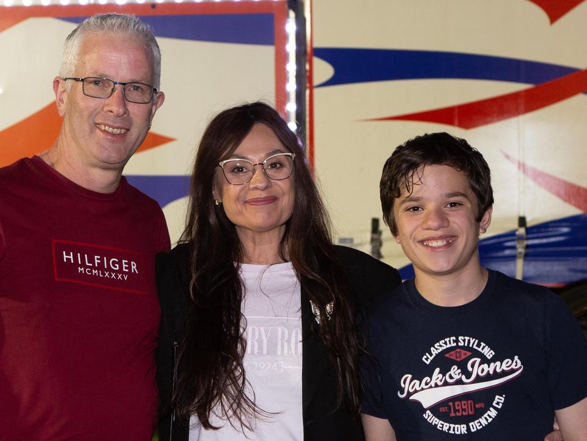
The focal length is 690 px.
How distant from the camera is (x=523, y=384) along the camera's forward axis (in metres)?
1.99

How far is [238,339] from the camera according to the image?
7.30 ft

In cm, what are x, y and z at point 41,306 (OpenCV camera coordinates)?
(-75, 26, 209)

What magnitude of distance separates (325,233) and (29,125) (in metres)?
3.96

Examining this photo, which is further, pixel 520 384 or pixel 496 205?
pixel 496 205

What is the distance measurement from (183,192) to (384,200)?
3.55 metres

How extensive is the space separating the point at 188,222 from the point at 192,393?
71 cm

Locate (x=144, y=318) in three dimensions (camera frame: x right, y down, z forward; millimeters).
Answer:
(-490, 323, 2289)

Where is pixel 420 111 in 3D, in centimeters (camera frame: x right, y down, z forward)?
(102, -87, 549)

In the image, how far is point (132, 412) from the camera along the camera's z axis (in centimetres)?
221

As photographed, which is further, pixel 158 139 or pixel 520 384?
pixel 158 139

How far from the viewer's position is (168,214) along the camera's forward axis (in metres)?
5.71

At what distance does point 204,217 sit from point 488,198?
1.04 metres

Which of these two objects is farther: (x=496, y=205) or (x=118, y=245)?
(x=496, y=205)

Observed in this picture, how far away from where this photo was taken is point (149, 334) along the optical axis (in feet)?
7.60

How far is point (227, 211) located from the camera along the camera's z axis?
7.97ft

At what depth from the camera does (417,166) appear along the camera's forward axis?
2.20m

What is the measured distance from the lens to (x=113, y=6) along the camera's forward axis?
5.72 metres

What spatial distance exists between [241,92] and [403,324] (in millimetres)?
3730

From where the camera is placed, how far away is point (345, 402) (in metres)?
2.23

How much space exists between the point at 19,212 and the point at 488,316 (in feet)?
4.76
